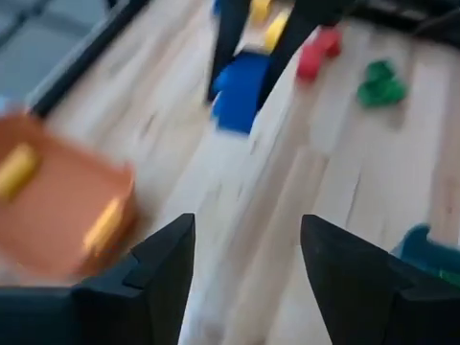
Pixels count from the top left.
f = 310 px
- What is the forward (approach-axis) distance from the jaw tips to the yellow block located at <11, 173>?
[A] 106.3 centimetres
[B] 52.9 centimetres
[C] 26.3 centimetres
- C
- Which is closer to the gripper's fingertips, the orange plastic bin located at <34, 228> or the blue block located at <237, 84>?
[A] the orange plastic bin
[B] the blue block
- B
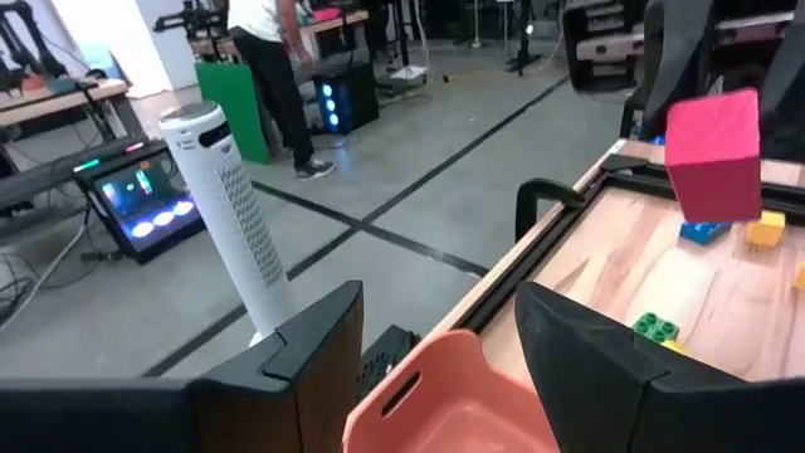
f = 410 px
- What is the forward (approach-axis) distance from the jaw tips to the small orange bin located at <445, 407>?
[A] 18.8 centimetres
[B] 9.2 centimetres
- A
